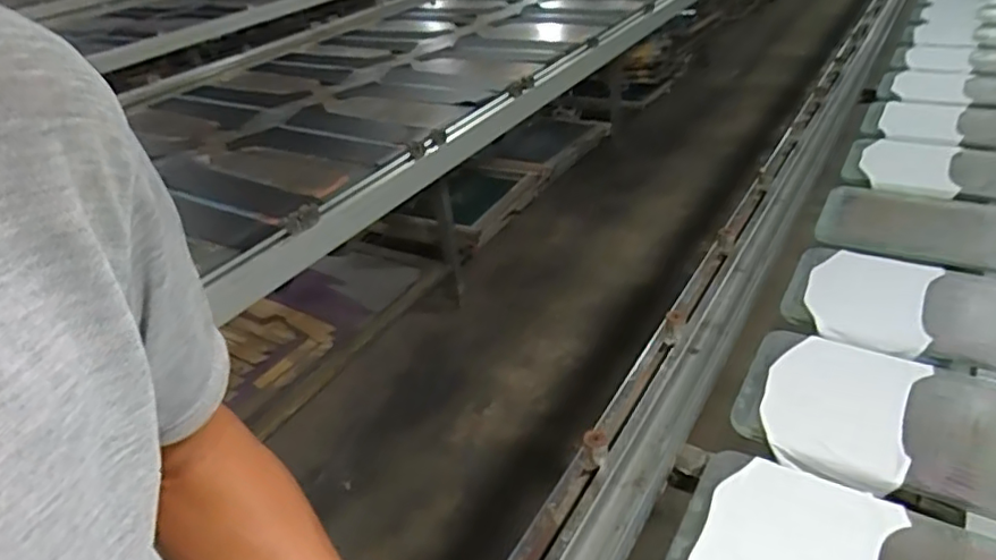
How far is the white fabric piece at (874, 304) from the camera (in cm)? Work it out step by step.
Edge pixels: (805, 290), (923, 313)
Real size ≈ 16.9 cm
Size in pixels = √((923 - 805)² + (313 - 290)²) = 120 px
Focal length ≈ 640 px
Distance = focal length · real size / size in pixels = 640 · 16.9 / 120 = 90.1 cm
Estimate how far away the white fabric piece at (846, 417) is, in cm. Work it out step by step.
Edge pixels: (761, 420), (911, 458)
Real size ≈ 18.2 cm
Size in pixels = √((911 - 761)² + (458 - 420)²) = 155 px
Distance = focal length · real size / size in pixels = 640 · 18.2 / 155 = 75.1 cm
